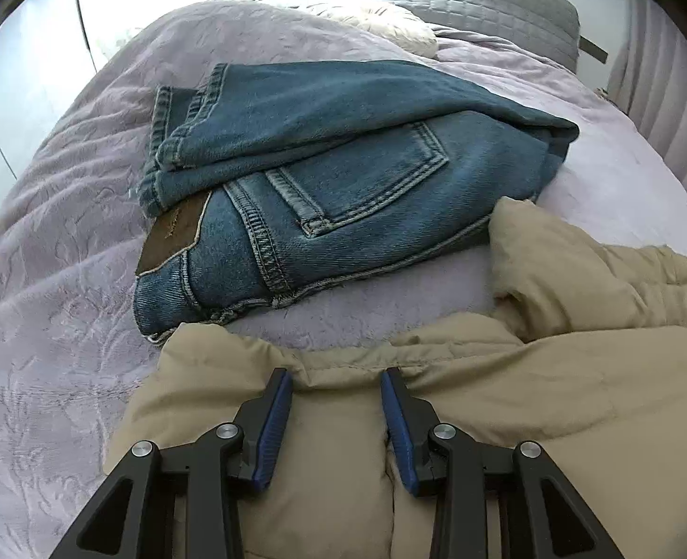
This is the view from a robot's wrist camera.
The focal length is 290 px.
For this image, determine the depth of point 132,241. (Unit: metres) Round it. ~0.17 metres
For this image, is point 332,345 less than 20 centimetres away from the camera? yes
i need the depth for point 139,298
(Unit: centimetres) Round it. ~13 centimetres
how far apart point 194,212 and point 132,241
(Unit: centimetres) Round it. ~7 centimetres
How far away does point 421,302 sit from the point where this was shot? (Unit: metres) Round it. ~0.16 metres
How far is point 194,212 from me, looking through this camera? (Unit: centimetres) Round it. ~16 centimetres
